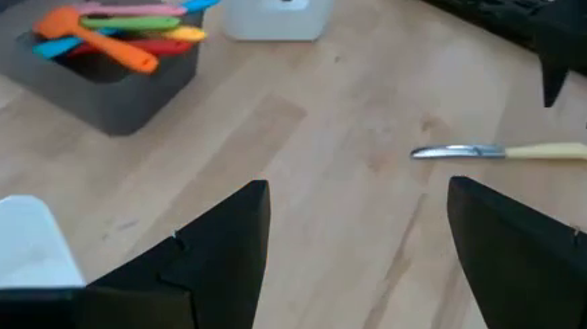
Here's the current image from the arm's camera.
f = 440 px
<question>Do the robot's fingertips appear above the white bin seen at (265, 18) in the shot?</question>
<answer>No.</answer>
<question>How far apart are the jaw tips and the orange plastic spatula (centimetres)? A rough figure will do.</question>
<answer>Approx. 44 centimeters.</answer>
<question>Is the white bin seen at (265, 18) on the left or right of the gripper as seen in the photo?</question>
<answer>Left.</answer>
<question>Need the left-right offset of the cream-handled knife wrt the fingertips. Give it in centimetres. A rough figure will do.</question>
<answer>24 centimeters to the right.</answer>
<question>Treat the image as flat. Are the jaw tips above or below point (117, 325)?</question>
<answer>Above.</answer>
